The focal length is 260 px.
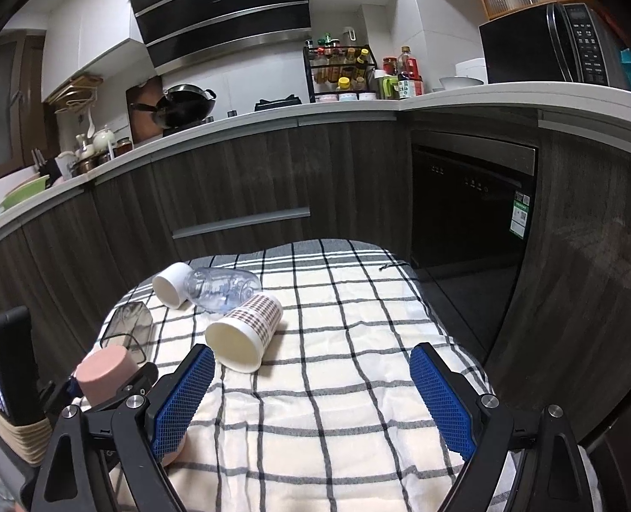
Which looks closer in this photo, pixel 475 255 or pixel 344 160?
pixel 475 255

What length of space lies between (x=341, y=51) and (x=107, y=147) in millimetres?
1419

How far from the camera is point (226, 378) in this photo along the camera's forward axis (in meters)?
0.28

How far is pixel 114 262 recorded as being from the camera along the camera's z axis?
103.4cm

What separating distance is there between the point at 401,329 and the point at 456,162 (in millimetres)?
520

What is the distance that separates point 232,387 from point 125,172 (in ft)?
3.49

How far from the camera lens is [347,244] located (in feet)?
1.84

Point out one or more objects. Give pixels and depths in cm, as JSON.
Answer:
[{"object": "cloth", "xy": [351, 408], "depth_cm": 22.7}, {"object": "dishwasher", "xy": [471, 202], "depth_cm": 57.3}]

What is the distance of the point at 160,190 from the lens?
92.6 cm

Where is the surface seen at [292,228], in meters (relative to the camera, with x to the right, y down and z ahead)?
(-0.089, -0.110, 1.046)

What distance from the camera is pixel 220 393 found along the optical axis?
252mm

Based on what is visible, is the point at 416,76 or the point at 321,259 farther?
the point at 416,76

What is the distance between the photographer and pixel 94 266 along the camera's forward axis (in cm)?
88.5

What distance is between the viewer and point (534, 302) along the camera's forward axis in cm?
37.4

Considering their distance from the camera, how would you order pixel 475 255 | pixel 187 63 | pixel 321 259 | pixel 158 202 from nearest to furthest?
pixel 321 259 → pixel 475 255 → pixel 158 202 → pixel 187 63

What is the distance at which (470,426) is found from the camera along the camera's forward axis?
0.192 ft

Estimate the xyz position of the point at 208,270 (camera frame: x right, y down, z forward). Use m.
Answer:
(-0.168, 0.021, 0.393)

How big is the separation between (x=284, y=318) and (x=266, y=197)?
70.5cm
